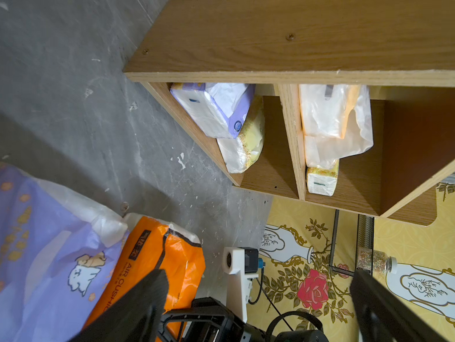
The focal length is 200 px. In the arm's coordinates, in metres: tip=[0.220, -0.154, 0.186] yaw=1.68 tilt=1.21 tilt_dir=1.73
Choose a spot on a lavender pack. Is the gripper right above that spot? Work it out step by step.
Lavender pack: at (34, 243)
Spot straight below the gripper: (76, 216)
Gap right in the image ≈ -0.026 m
Gap up in the image ≈ 0.002 m
Image right, in the arm's axes = (cos(yaw), sin(yaw)) = (cos(1.68), sin(1.68)) = (-0.109, 0.994)
Image up, in the arm's axes = (-sin(yaw), cos(yaw)) = (-0.994, -0.109)
Move = gap right × image right + gap up × image up = -0.026 × (-0.109, 0.994) + 0.002 × (-0.994, -0.109) = (0.001, -0.026) m
New position = tip + move = (0.220, -0.154) + (0.001, -0.026) = (0.221, -0.180) m
Distance to move = √(0.001² + (-0.026)²) = 0.026 m
Lined up (within 0.02 m)? 0.026 ≥ 0.02, so no
